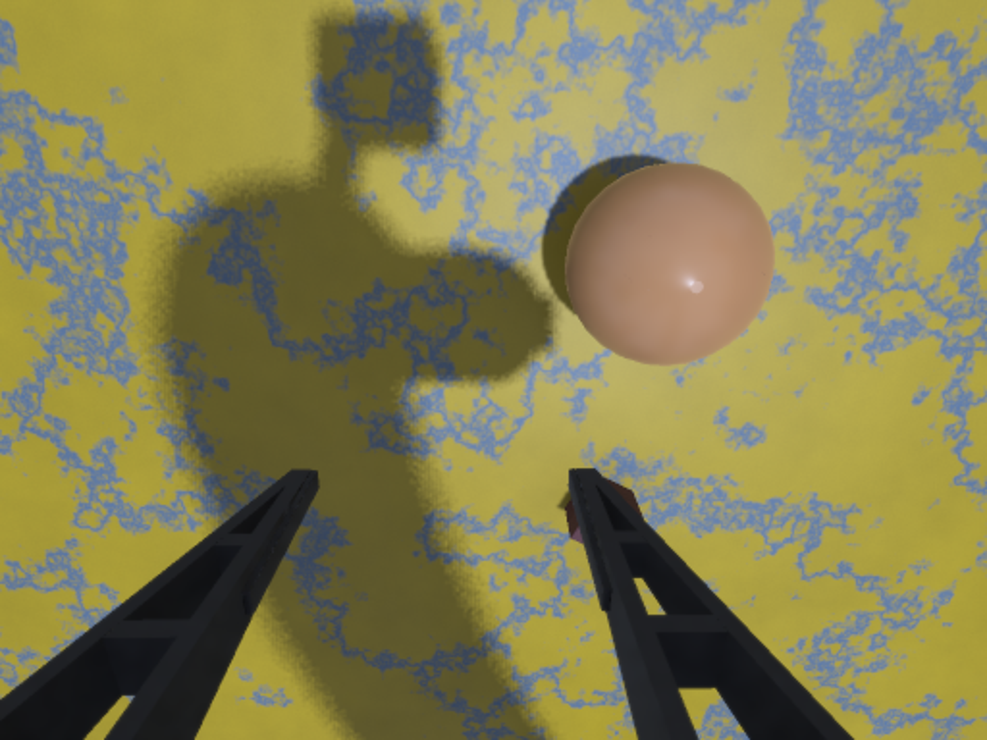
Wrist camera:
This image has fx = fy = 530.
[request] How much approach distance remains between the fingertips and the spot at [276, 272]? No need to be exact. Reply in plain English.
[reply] Close to 4 in.
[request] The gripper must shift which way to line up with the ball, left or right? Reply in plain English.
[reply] Hmm, right.
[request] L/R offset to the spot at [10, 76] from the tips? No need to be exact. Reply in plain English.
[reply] I'd say 6 in left.
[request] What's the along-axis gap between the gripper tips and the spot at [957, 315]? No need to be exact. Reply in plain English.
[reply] Estimated 4 in.
